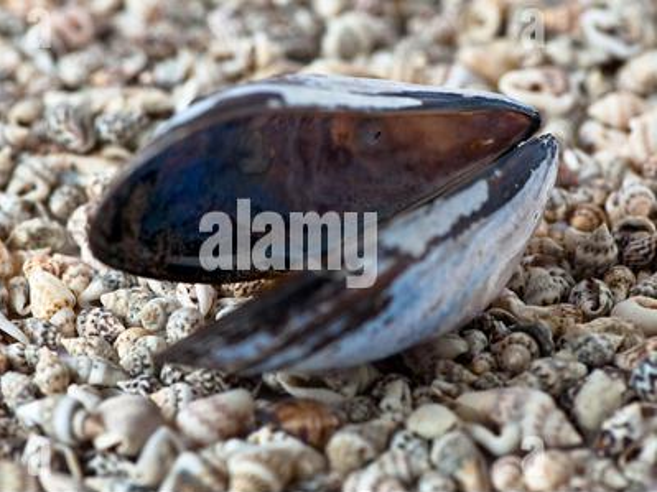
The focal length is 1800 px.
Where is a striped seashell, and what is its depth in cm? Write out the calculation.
Pixel: (517, 415)
Edges: (456, 402), (580, 436)
Size in pixels = √((580 - 456)² + (436 - 402)²) = 129 px
True size ≈ 1.3 cm
Depth = focal length · true size / size in pixels = 1800 · 1.3 / 129 = 18.1 cm
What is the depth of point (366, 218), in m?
0.209
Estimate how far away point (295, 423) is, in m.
0.188
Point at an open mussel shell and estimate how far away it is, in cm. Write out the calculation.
Pixel: (341, 165)
Edges: (91, 237), (552, 185)
Size in pixels = √((552 - 91)² + (237 - 185)²) = 464 px
True size ≈ 5.0 cm
Depth = focal length · true size / size in pixels = 1800 · 5.0 / 464 = 19.4 cm
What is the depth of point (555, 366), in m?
0.195
